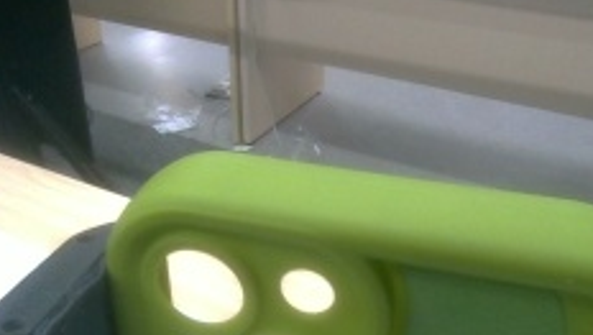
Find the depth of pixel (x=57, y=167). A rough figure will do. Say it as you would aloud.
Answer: One hundred fifty-four centimetres
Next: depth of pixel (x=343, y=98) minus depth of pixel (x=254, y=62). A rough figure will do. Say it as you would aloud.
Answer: Forty-seven centimetres
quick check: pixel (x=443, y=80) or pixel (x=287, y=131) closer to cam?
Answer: Pixel (x=443, y=80)
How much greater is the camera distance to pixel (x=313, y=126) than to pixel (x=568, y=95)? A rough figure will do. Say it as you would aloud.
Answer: Sixty-three centimetres
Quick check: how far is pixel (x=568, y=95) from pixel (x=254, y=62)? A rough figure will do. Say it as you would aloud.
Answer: Ninety-one centimetres
